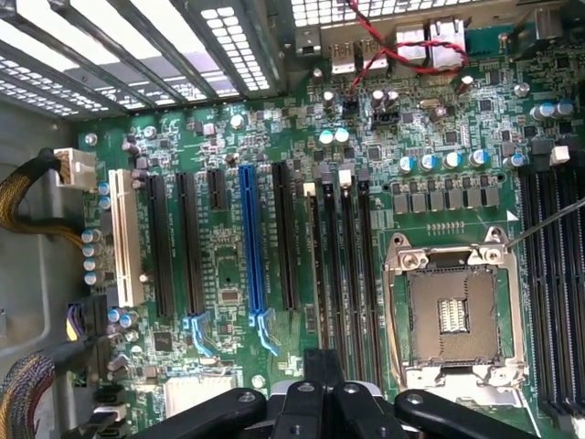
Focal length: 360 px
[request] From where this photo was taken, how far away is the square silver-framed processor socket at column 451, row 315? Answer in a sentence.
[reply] Looking through the camera, the square silver-framed processor socket at column 451, row 315 is about 8.4 in away.
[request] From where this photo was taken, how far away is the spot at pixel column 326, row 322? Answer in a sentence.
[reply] Looking through the camera, the spot at pixel column 326, row 322 is about 8.7 in away.
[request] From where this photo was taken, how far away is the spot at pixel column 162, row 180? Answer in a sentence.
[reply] Looking through the camera, the spot at pixel column 162, row 180 is about 9.1 in away.
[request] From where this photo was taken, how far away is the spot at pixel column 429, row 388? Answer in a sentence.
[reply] Looking through the camera, the spot at pixel column 429, row 388 is about 8.3 in away.
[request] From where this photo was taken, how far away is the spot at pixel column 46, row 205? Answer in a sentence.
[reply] Looking through the camera, the spot at pixel column 46, row 205 is about 8.7 in away.
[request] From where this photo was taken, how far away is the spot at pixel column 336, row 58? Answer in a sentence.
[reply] Looking through the camera, the spot at pixel column 336, row 58 is about 8.1 in away.
